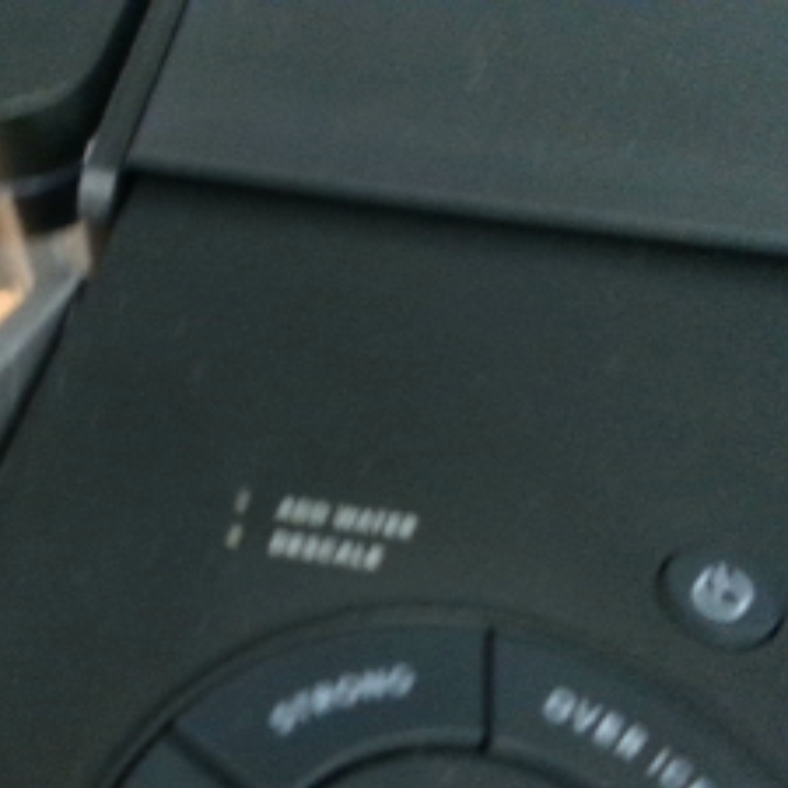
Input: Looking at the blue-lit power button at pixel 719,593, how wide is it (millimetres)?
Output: 13 mm
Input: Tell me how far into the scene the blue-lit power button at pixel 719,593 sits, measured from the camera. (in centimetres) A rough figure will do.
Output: 12 cm
